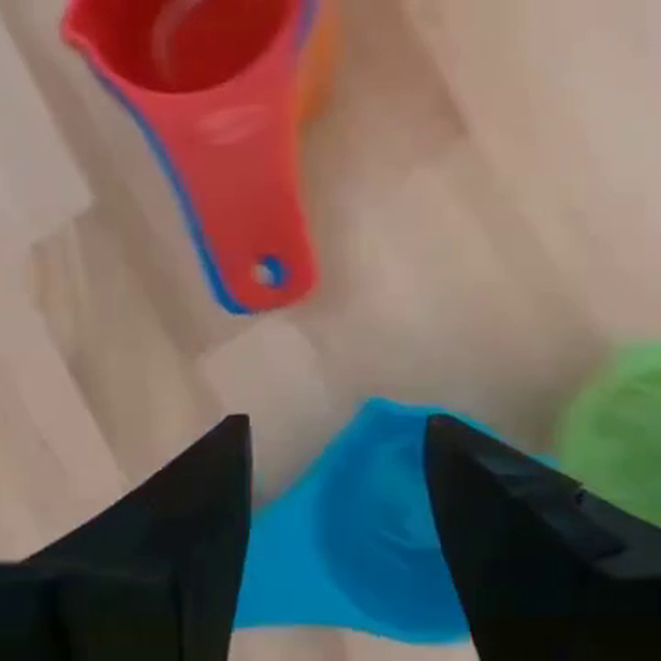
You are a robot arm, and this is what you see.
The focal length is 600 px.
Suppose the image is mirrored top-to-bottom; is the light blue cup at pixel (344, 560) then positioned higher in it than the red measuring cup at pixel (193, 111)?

Yes

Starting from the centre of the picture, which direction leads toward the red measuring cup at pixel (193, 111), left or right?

Left

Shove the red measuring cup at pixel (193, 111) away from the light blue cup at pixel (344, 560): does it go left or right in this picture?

Left

